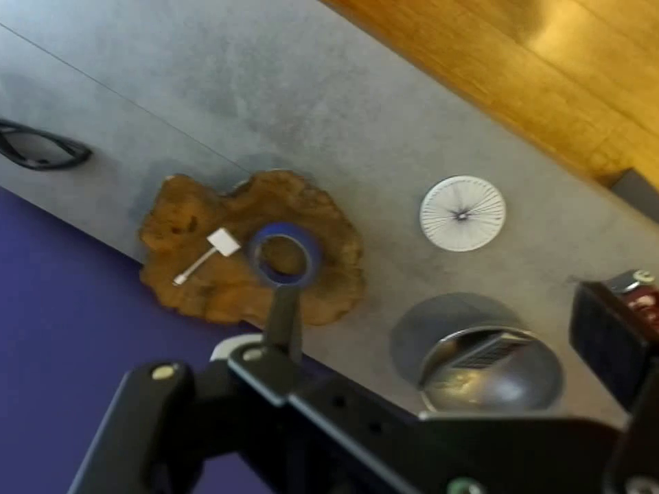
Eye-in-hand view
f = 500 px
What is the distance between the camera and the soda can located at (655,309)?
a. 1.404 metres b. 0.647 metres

b.

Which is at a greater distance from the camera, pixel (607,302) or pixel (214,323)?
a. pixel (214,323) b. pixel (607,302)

a.

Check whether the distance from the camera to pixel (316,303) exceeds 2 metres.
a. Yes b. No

b.

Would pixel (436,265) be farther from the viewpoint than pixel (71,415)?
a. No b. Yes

b.

